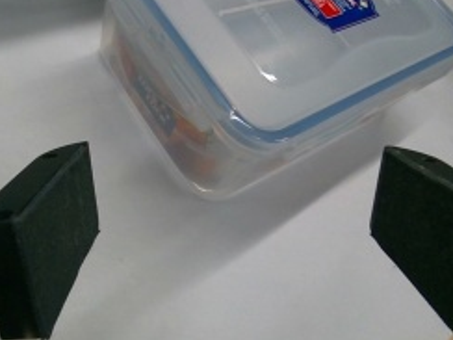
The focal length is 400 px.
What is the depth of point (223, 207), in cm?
20.6
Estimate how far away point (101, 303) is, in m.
0.165
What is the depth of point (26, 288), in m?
0.073
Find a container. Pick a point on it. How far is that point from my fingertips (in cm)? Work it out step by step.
Where the fingertips would meet: pixel (225, 162), depth ≈ 10.8 cm
Container: pixel (279, 51), depth ≈ 17.0 cm
Forward = object depth − fingertip depth = 17.0 − 10.8 = 6.2 cm
Right of the fingertips ≈ 2.5 cm
Down from the fingertips ≈ -5.0 cm
Distance = √(forward² + right² + down²) = √(6.2² + 2.5² + (-5.0)²) = 8.3 cm
